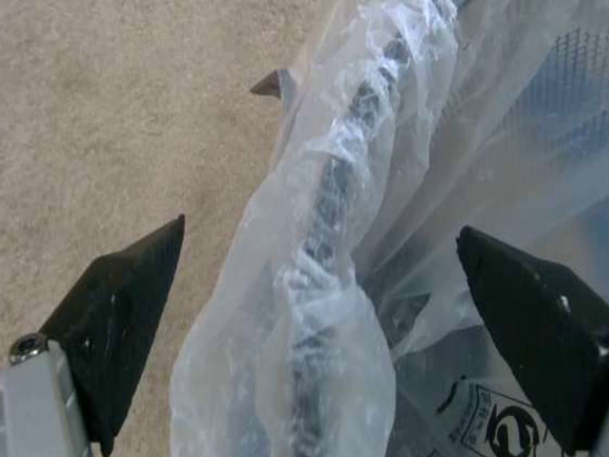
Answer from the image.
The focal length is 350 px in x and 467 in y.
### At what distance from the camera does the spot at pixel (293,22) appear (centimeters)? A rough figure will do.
Approximately 41 cm.

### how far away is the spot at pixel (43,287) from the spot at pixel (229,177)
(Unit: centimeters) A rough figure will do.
Approximately 20 cm.

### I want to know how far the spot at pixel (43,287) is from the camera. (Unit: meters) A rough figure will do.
Approximately 0.33 m.

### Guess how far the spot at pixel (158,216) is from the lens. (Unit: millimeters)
Approximately 354 mm.

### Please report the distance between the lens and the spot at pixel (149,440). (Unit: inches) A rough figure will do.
Approximately 12 in.

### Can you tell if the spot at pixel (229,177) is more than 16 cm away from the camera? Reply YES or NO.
YES.

